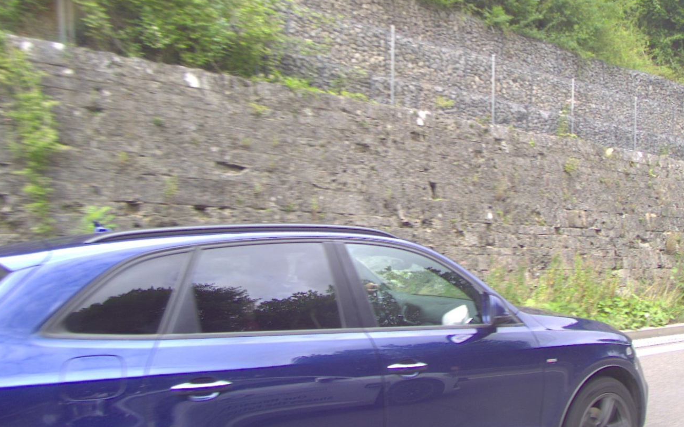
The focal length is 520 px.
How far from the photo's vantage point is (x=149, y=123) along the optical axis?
708cm

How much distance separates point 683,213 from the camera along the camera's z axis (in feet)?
41.6

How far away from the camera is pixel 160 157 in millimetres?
7002

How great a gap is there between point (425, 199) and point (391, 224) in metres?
0.91

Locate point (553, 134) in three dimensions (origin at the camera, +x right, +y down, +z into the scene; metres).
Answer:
(4.60, -1.65, 11.07)

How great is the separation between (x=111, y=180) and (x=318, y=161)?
281 cm

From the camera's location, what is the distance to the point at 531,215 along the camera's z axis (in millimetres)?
9930

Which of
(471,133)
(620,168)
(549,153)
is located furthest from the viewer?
(620,168)

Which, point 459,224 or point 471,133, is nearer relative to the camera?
point 459,224

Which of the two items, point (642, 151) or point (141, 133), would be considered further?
point (642, 151)

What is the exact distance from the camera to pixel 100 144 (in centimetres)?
673

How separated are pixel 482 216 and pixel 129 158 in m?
5.75

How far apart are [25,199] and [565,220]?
9115mm

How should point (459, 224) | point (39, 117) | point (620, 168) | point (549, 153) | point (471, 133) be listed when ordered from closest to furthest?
point (39, 117) < point (459, 224) < point (471, 133) < point (549, 153) < point (620, 168)

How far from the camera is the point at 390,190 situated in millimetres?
8463

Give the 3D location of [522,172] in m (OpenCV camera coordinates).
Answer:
(3.57, -0.78, 10.10)

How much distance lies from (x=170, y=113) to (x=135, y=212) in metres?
1.40

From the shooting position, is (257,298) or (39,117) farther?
(39,117)

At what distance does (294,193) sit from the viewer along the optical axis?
25.4 feet

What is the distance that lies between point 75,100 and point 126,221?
155cm

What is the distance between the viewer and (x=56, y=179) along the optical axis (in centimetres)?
642

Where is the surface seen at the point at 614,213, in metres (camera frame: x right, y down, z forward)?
(6.10, -0.02, 11.18)

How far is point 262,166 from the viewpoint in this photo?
758cm
